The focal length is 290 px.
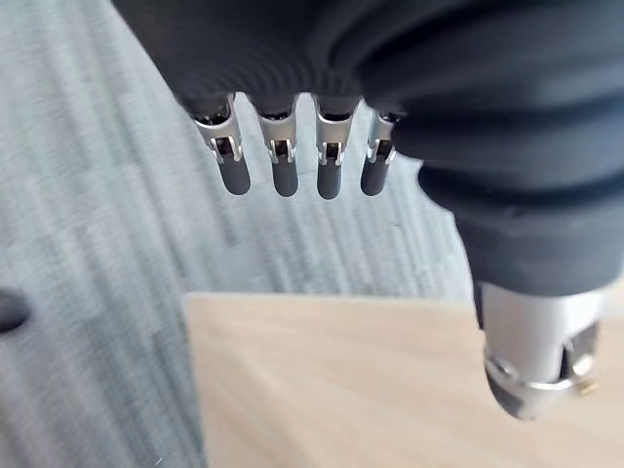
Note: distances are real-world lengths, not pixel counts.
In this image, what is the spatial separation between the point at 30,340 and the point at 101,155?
0.33 metres

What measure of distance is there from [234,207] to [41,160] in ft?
1.10

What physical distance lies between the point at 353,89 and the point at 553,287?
52 millimetres

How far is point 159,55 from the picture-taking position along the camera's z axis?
0.06 m

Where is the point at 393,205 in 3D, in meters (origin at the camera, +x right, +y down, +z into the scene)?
(0.280, -0.138, 1.118)

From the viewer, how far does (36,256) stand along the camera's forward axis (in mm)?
466

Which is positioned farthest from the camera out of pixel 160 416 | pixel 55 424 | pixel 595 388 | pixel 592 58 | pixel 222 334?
pixel 160 416

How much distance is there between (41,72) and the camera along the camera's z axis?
0.50 metres

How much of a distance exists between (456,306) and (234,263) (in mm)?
589

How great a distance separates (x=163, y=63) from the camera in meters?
0.07

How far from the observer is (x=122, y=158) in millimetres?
561

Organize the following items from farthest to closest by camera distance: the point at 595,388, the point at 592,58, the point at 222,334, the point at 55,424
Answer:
the point at 55,424, the point at 222,334, the point at 595,388, the point at 592,58

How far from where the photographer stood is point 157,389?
54.4cm

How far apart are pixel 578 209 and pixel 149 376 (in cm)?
65.7

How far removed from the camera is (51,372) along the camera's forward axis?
45.6cm

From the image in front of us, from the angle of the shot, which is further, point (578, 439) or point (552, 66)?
point (578, 439)

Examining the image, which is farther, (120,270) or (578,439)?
(120,270)

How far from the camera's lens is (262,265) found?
2.362ft

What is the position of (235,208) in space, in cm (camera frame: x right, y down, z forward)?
(-19.8, -7.8, 69.2)

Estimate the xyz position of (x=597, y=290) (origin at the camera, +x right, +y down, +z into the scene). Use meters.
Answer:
(0.043, 0.008, 0.046)

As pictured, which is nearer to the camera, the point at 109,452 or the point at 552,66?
the point at 552,66

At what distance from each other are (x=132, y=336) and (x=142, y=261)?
0.14 metres

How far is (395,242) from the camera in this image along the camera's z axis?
1.10 metres
